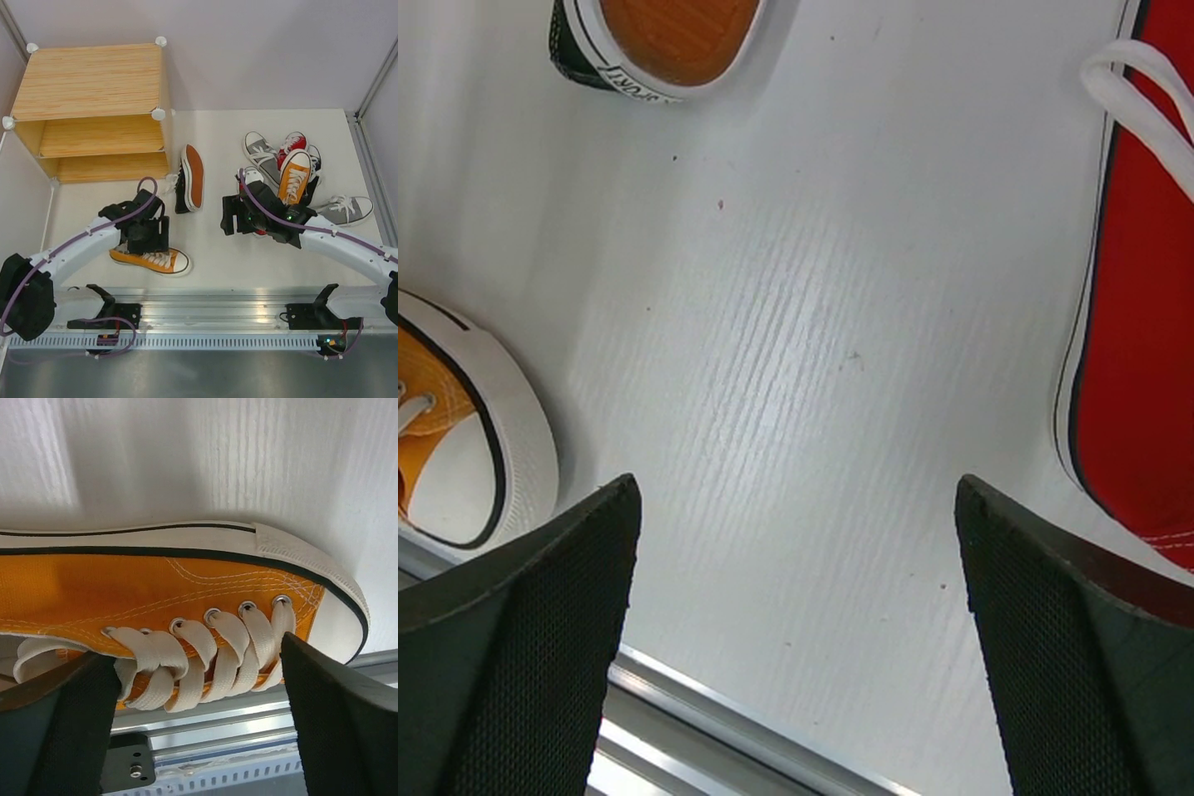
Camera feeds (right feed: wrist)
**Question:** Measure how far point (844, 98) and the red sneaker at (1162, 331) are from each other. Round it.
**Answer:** Approximately 14 cm.

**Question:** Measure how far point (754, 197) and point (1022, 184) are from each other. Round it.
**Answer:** Approximately 10 cm.

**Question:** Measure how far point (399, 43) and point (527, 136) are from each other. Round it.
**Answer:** Approximately 8 cm.

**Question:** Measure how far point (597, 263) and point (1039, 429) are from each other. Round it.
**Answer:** Approximately 20 cm.

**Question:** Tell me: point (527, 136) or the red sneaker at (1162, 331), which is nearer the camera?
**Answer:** The red sneaker at (1162, 331).

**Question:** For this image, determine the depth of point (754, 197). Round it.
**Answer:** 26 cm from the camera.

